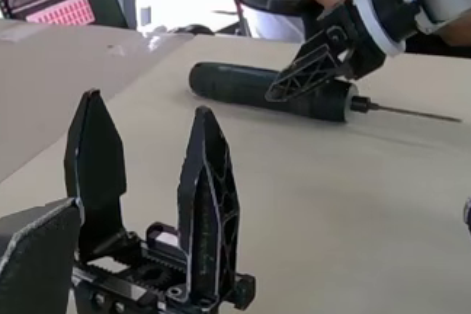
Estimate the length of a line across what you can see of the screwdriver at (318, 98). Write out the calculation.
Real size ≈ 27.5 cm
Opposite edges: (189, 79), (460, 119)
Size in the image = sqrt((460 - 189)^2 + (119 - 79)^2) = 274 px
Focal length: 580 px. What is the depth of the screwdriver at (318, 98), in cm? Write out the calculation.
Distance from the camera = focal length * real size / size in the image = 580 * 27.5 / 274 = 58.2 cm
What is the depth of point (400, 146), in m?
0.49
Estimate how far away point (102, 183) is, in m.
0.24
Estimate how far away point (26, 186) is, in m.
0.44
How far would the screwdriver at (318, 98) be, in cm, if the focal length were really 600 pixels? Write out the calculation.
Distance from the camera = focal length * real size / size in the image = 600 * 27.5 / 274 = 60.2 cm
